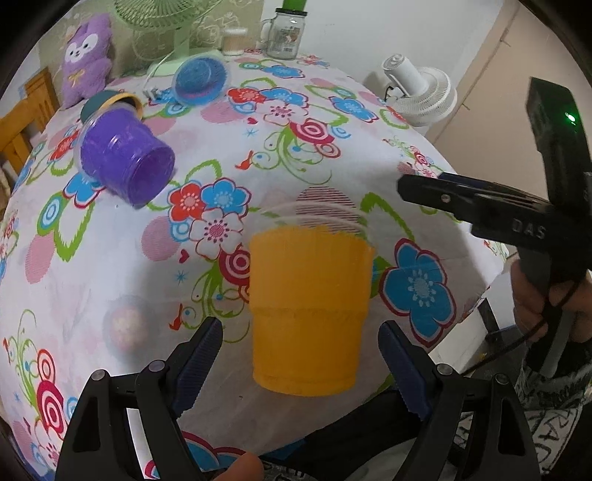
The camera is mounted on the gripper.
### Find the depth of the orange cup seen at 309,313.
3.4 inches

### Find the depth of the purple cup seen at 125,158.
4.5 inches

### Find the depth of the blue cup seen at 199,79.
9.2 inches

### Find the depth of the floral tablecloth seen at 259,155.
7.9 inches

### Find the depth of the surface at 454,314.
6.7 inches

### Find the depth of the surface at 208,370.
3.6 inches

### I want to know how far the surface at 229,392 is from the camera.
4.5 inches

